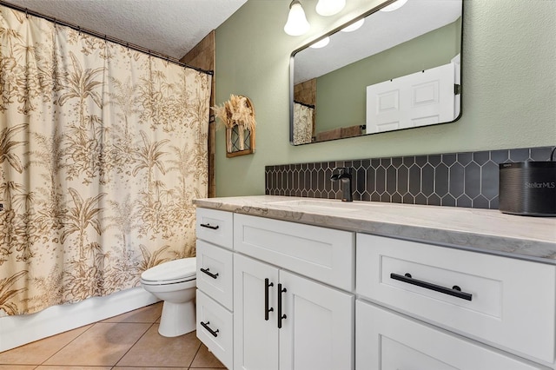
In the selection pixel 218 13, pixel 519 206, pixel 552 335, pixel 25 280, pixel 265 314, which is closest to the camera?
pixel 552 335

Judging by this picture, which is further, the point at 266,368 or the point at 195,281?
the point at 195,281

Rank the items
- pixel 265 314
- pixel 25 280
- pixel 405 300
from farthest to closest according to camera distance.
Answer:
pixel 25 280 > pixel 265 314 > pixel 405 300

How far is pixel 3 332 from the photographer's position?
154 centimetres

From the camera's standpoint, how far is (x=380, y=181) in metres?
1.22

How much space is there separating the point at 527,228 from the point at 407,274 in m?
0.26

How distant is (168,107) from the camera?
2.18m

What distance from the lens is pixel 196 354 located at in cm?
150

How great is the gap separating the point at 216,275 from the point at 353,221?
2.75ft

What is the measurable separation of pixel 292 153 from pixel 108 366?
159cm

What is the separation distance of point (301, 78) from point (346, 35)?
0.35 m

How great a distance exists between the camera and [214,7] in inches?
82.7

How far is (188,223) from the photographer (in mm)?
2307

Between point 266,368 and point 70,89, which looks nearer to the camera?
point 266,368

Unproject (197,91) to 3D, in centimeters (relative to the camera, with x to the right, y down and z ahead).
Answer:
(-73, -85, 235)

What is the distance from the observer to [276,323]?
3.18 ft

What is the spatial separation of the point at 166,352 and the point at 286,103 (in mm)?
1701

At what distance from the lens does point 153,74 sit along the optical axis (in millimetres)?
2082

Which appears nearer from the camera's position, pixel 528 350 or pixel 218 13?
pixel 528 350

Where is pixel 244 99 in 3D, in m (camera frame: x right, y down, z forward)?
(-0.26, -0.67, 2.03)

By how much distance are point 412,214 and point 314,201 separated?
0.65 m

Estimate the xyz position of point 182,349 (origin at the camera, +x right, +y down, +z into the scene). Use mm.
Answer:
(-570, 986, 1546)

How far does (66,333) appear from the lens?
5.69 feet
